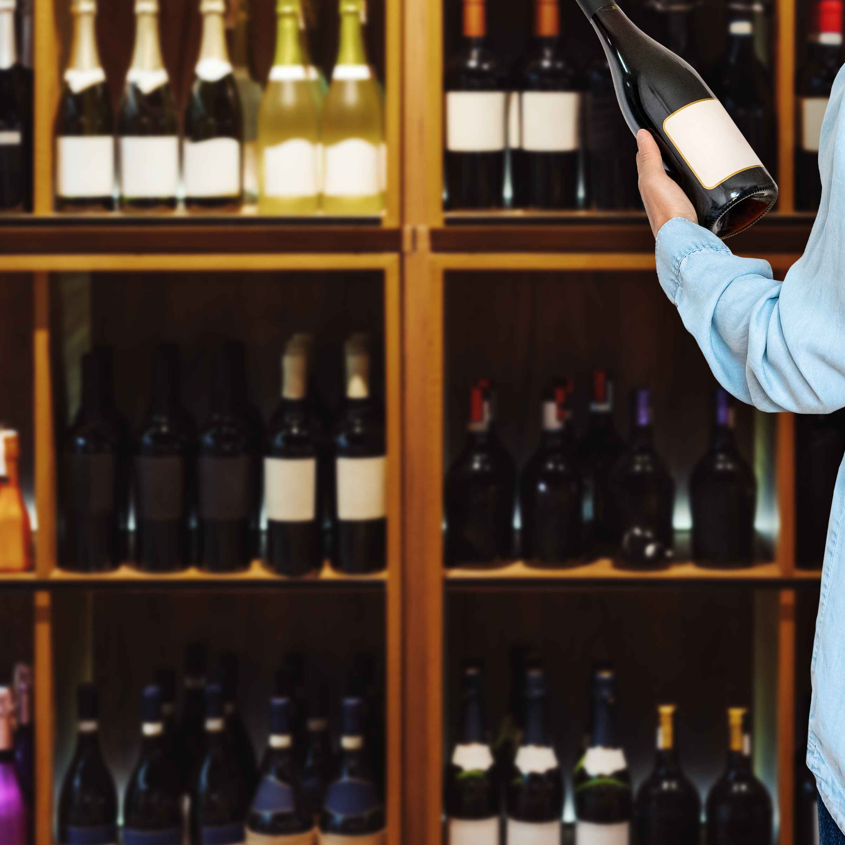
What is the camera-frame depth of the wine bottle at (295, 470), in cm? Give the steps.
Edge pixels: (293, 334), (291, 577)
True span across the view: about 33.9 cm
Span in pixels = sqrt((293 - 291)^2 + (577 - 334)^2) = 243 px
Focal length: about 1830 px
Depth = focal length * true span / span in pixels = 1830 * 33.9 / 243 = 255.3 cm
